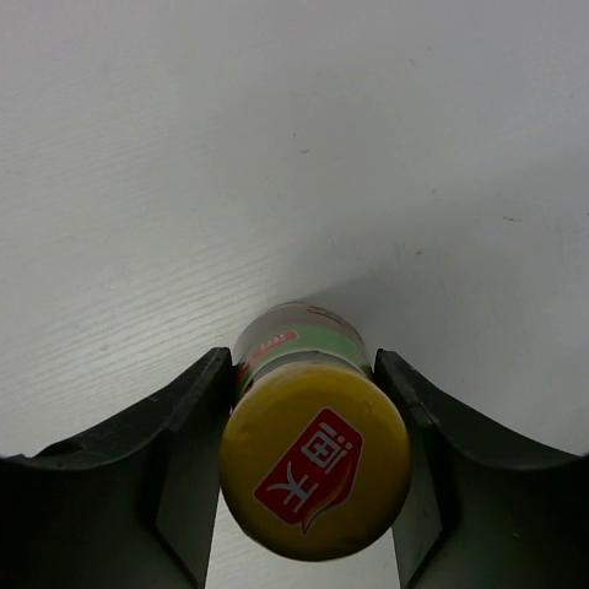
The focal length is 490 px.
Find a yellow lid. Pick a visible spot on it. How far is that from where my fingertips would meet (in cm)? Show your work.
Where the fingertips would meet: at (302, 360), depth ≈ 14.9 cm
Yellow lid: at (315, 447), depth ≈ 8.0 cm
Ahead = object depth − fingertip depth = 8.0 − 14.9 = -6.9 cm
Right of the fingertips ≈ 0.2 cm
Down from the fingertips ≈ 0.5 cm
Distance = √(ahead² + right² + down²) = √((-6.9)² + 0.2² + 0.5²) = 6.9 cm
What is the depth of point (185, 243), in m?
0.264
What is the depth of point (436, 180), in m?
0.269
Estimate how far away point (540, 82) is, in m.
0.272
